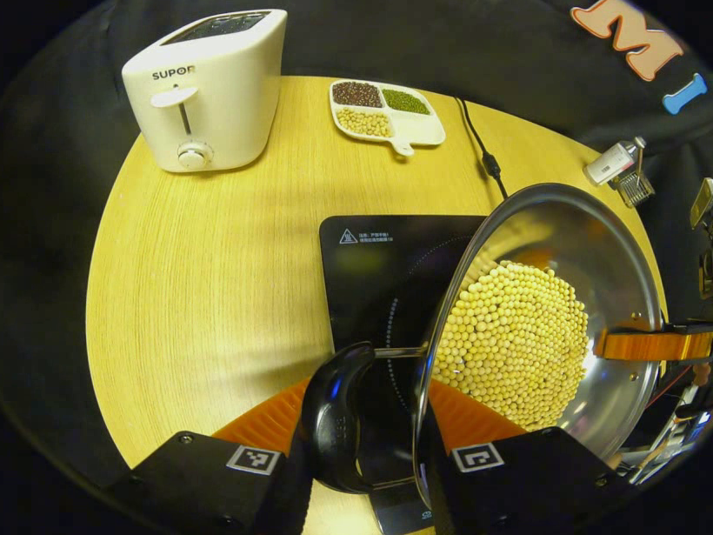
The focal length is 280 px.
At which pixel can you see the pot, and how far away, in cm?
(548, 307), 18.5 cm

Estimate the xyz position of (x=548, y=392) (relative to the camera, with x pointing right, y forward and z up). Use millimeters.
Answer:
(152, 162, -116)

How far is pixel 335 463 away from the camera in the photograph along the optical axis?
7.8cm

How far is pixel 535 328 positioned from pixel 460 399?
0.387ft

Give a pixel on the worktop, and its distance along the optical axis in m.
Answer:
(200, 272), 0.214 m

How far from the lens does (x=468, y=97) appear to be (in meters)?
0.416

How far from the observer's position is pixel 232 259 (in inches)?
8.85

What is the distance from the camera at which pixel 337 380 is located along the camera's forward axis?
0.103 m

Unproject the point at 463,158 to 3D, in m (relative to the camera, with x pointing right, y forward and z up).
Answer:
(0.151, 0.343, 0.173)

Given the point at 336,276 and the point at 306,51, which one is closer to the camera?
the point at 336,276

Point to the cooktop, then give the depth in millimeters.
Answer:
(374, 281), 203 millimeters

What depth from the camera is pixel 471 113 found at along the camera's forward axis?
39.8 centimetres

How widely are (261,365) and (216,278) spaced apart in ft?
0.295

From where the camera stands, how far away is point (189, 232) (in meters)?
0.223

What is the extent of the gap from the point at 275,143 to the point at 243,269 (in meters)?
0.170

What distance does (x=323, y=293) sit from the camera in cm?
23.2

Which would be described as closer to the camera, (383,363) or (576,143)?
(383,363)

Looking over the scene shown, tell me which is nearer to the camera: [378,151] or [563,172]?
[378,151]

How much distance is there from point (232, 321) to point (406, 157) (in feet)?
0.931

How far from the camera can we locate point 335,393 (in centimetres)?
9.9
